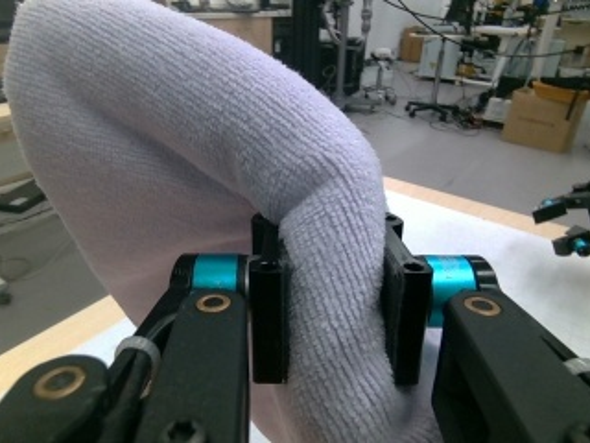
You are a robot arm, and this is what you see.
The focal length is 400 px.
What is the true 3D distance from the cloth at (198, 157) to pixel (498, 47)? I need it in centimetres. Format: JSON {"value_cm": 435.8}
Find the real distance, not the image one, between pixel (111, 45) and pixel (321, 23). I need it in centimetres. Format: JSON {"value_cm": 381.6}
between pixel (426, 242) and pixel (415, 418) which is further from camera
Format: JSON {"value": "pixel (426, 242)"}
